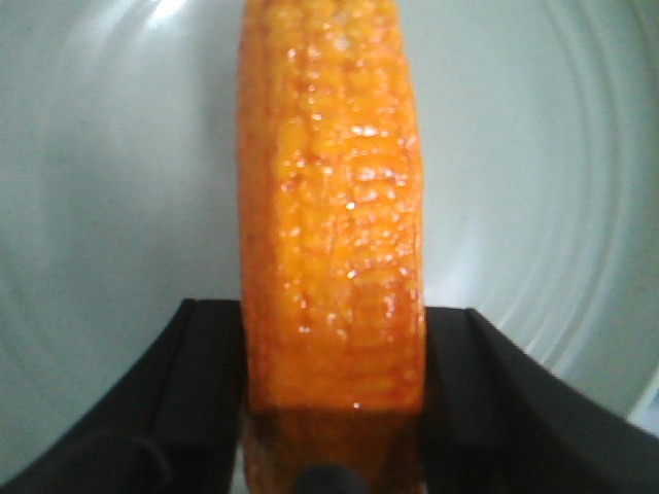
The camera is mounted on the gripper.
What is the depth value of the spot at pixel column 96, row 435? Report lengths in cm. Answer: 7.3
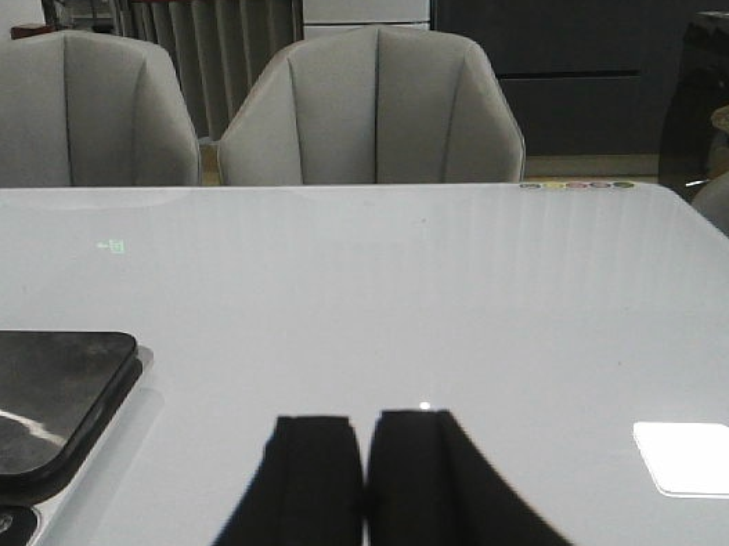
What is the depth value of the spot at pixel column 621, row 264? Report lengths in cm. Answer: 66.5
